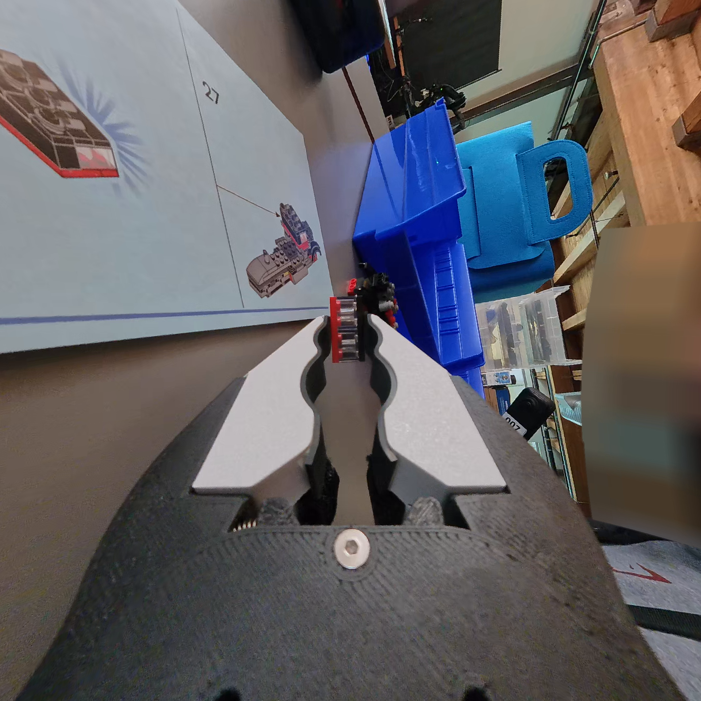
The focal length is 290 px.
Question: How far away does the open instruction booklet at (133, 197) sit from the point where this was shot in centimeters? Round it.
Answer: 9

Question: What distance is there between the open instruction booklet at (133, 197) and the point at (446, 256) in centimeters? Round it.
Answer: 49

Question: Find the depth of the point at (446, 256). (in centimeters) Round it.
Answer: 51

